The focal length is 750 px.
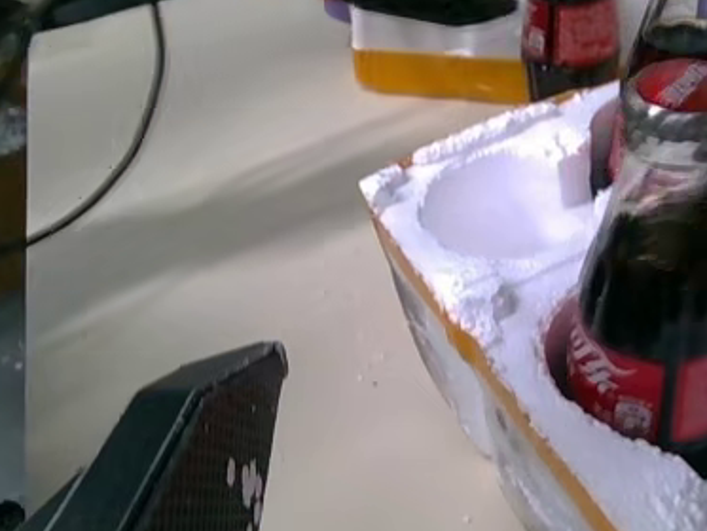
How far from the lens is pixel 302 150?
1.716ft

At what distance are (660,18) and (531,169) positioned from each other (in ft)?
0.255

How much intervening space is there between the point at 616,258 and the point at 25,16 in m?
0.304

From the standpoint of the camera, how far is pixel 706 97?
0.173 m

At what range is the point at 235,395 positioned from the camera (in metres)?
0.082

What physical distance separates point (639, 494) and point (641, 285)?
2.16 inches

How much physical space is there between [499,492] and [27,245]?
1.134ft

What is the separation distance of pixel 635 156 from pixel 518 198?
4.94 inches

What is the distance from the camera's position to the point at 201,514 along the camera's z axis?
0.233 feet

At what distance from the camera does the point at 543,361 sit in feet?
0.746

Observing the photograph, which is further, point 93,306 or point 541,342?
point 93,306

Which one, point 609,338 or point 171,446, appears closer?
point 171,446

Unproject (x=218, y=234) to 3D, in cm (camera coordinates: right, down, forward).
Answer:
(-8.0, -1.8, 46.7)

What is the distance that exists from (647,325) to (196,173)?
15.03 inches

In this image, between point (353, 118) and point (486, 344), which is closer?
point (486, 344)

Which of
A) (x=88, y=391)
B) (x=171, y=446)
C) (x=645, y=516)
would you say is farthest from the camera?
(x=88, y=391)

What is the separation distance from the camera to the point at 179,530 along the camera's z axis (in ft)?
0.219

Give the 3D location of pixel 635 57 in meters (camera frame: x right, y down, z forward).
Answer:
(0.116, -0.085, 0.301)

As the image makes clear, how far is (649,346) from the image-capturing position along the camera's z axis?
196mm

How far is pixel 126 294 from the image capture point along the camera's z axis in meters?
0.442

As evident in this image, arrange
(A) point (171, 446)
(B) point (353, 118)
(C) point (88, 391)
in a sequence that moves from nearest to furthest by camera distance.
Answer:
(A) point (171, 446) < (C) point (88, 391) < (B) point (353, 118)

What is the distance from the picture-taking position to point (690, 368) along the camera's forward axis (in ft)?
0.645

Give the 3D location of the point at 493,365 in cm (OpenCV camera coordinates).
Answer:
(4.4, 3.1, 22.7)
